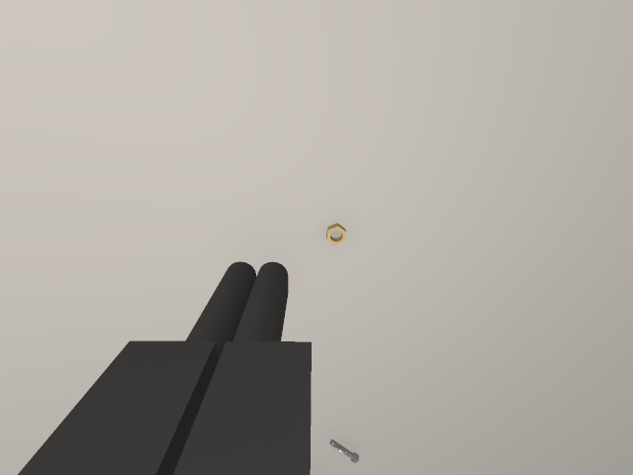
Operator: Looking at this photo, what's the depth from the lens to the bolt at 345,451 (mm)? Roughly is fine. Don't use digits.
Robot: two hundred twenty-six millimetres
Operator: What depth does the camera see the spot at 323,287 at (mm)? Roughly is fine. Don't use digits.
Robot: one hundred seventy-five millimetres
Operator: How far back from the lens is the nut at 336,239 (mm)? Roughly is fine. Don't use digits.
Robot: one hundred sixty millimetres
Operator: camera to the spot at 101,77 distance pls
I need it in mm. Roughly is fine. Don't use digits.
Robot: one hundred thirty-one millimetres
